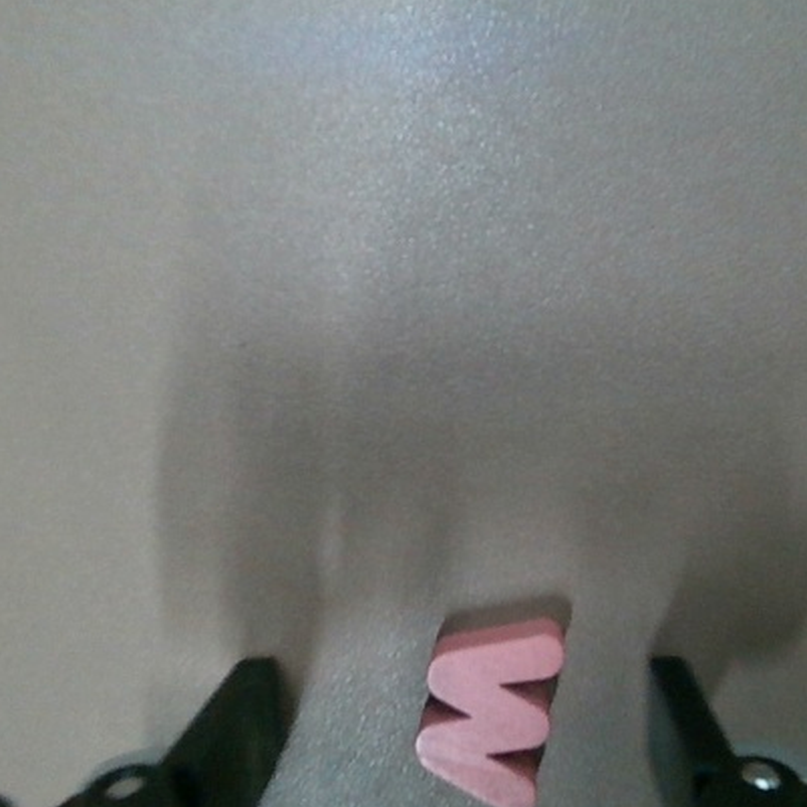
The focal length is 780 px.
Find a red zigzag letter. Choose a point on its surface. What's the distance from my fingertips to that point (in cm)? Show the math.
Where the fingertips would meet: pixel (462, 681), depth ≈ 16.4 cm
Red zigzag letter: pixel (494, 711), depth ≈ 14.1 cm
Forward = object depth - fingertip depth = 14.1 - 16.4 = -2.3 cm
Right of the fingertips ≈ 0.7 cm
Down from the fingertips ≈ -0.3 cm
Total distance = √(forward² + right² + down²) = √((-2.3)² + 0.7² + (-0.3)²) = 2.4 cm
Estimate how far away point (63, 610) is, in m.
0.15
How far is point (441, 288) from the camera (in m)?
0.14
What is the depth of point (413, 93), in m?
0.14
